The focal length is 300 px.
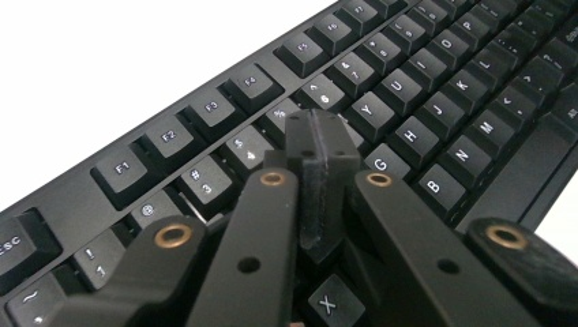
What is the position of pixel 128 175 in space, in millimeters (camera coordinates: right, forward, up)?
(-54, 99, -4)

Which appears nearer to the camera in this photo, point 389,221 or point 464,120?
point 389,221

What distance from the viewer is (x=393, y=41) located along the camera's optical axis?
13.4 centimetres

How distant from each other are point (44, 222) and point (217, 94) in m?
0.071

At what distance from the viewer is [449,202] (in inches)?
4.11

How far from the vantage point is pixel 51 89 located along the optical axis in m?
0.132

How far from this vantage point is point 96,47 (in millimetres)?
145

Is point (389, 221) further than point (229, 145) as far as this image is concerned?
No

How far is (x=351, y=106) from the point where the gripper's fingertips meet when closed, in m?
0.028

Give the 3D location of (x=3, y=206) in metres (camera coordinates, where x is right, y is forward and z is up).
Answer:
(-0.106, 0.109, -0.016)

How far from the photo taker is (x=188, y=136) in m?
0.106

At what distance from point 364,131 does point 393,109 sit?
0.70 inches

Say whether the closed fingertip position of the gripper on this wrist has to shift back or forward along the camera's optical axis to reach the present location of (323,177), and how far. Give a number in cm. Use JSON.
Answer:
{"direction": "back", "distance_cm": 3.0}

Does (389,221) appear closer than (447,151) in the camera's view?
Yes

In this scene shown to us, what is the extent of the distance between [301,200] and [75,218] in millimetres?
74

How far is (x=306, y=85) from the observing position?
0.118 m

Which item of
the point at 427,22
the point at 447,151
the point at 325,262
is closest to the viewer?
the point at 325,262

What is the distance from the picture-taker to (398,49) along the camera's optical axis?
13.0 centimetres

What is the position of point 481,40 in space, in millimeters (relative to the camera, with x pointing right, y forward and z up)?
(92, 140, 59)

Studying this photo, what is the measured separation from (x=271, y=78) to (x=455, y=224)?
89mm

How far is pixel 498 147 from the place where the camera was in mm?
116

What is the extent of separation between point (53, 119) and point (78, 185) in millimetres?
48

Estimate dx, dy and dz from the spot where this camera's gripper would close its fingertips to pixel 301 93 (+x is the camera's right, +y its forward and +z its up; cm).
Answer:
(0.0, 1.0, 2.3)

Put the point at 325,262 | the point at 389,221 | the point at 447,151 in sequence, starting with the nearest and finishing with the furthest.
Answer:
the point at 389,221, the point at 325,262, the point at 447,151

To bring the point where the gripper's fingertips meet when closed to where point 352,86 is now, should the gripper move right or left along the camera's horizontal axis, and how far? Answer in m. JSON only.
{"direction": "right", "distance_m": 0.021}

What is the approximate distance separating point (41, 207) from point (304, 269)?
0.087 metres

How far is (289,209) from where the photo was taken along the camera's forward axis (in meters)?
0.064
